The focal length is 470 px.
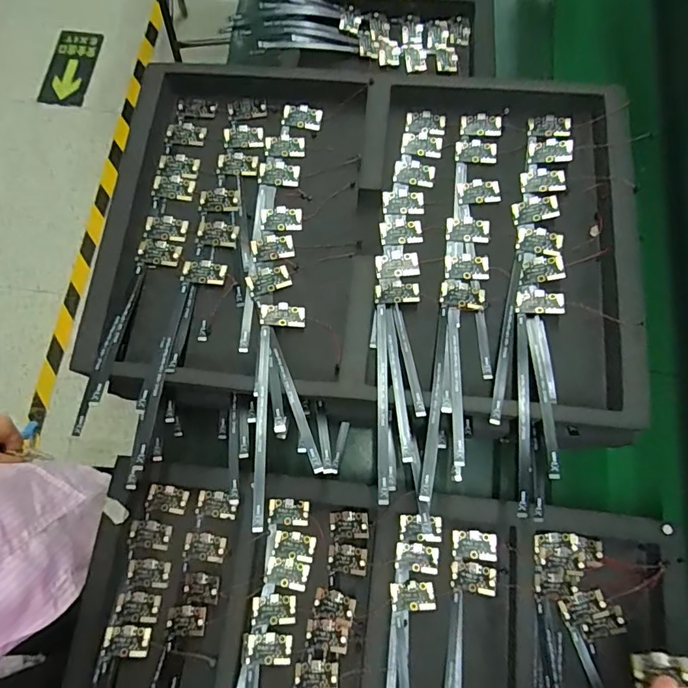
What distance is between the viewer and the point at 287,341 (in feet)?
1.27

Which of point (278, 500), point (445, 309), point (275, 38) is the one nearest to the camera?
point (445, 309)

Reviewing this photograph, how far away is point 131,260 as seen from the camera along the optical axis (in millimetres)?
405

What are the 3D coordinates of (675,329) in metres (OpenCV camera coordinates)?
(0.334, -0.015, 0.475)

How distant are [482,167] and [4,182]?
154.0 cm

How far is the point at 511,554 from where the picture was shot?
396mm

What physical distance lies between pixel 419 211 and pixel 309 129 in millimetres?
137

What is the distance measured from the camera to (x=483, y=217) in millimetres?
418

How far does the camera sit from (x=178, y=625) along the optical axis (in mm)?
397

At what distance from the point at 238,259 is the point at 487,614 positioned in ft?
1.20

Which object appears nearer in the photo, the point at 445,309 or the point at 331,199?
the point at 445,309

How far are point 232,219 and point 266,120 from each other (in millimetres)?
112

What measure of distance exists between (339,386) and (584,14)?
0.64 meters

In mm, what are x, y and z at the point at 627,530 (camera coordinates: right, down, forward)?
(236, 156, 393)

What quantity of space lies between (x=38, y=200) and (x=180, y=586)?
1.40 m

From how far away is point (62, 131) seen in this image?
1.43 metres

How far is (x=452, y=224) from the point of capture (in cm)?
41.7

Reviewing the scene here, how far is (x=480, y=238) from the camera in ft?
1.35

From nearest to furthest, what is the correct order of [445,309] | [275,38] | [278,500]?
[445,309]
[278,500]
[275,38]

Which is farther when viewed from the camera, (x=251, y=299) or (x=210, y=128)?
(x=210, y=128)

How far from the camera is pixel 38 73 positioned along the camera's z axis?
4.934ft

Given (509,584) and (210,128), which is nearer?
(509,584)

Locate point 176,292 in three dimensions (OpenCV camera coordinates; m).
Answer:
(-0.142, -0.043, 0.400)
